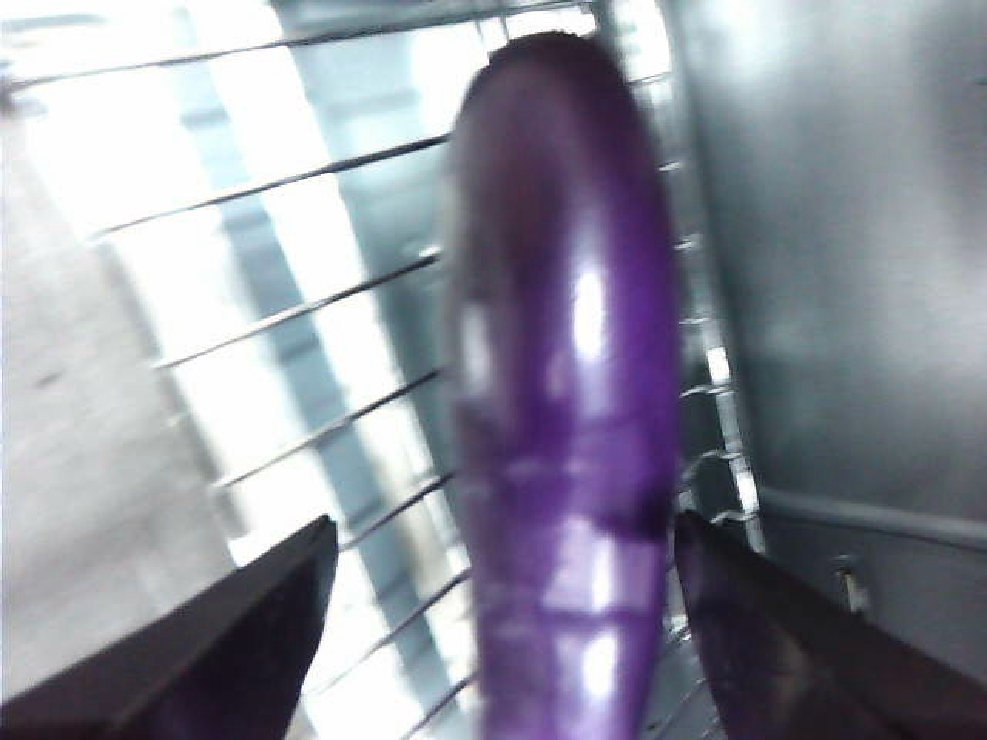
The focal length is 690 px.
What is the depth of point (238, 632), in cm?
8.6
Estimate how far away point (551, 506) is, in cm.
11.4
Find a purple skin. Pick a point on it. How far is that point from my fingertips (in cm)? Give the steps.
Where the fingertips would meet: pixel (511, 534), depth ≈ 12.3 cm
Purple skin: pixel (562, 418), depth ≈ 10.9 cm
Forward = object depth − fingertip depth = 10.9 − 12.3 = -1.4 cm
Right of the fingertips ≈ 0.8 cm
Down from the fingertips ≈ -2.2 cm
Distance = √(forward² + right² + down²) = √((-1.4)² + 0.8² + (-2.2)²) = 2.7 cm
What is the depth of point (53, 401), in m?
0.166
